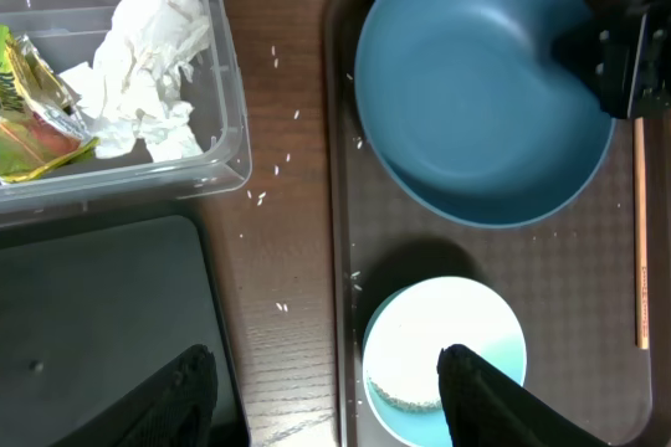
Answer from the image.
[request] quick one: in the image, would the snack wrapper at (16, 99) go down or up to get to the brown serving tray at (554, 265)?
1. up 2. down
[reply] 2.
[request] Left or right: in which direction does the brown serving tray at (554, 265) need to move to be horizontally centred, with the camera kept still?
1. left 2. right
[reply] 1.
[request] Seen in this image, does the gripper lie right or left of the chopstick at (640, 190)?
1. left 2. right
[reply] 1.
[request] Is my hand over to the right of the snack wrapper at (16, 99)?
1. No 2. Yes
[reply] 2.
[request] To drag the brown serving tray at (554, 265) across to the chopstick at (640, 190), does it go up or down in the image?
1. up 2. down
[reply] 1.
